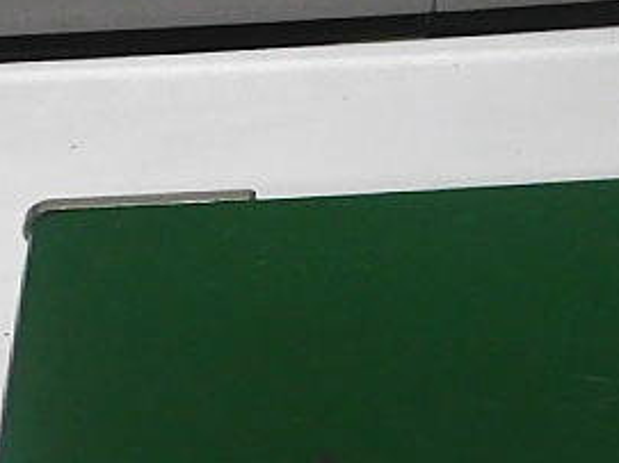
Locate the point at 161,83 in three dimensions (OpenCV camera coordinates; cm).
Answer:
(-6.9, -6.9, 53.3)

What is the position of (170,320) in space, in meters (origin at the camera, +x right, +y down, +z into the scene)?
(-0.044, 0.028, 0.352)

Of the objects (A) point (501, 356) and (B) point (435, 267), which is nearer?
(A) point (501, 356)

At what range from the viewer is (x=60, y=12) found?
1.756 feet

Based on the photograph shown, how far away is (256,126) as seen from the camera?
1.678ft

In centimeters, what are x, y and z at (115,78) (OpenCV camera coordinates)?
(-9.1, -7.2, 53.6)

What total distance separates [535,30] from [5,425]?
33.6 centimetres

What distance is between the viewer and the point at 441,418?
32.4 centimetres

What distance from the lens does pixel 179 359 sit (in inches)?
13.44

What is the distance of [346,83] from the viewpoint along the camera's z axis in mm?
529

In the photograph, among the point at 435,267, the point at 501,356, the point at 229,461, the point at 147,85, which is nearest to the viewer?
the point at 229,461

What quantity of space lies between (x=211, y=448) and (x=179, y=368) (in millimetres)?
31

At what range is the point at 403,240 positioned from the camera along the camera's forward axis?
37.1 cm

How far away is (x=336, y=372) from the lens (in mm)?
336

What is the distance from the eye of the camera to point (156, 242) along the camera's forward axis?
0.37m

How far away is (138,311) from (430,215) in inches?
4.03

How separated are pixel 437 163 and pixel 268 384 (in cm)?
18.7

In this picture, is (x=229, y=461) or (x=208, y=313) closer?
(x=229, y=461)

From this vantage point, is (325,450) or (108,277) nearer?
(325,450)

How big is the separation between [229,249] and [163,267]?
0.89 inches

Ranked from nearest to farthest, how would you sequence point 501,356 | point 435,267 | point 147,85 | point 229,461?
point 229,461
point 501,356
point 435,267
point 147,85

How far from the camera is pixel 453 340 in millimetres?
343

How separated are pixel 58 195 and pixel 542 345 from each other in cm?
23.5
